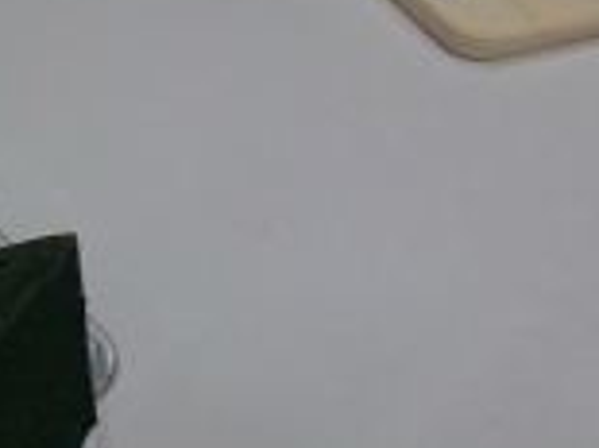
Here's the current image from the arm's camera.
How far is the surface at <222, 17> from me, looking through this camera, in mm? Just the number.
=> 348
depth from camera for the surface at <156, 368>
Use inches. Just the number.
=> 8.6
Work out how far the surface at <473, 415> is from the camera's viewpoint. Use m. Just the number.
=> 0.218
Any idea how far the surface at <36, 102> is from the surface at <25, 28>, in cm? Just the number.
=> 4.6
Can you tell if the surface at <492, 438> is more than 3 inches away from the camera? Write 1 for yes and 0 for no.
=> 1
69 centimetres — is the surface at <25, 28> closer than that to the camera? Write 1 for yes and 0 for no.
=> 1
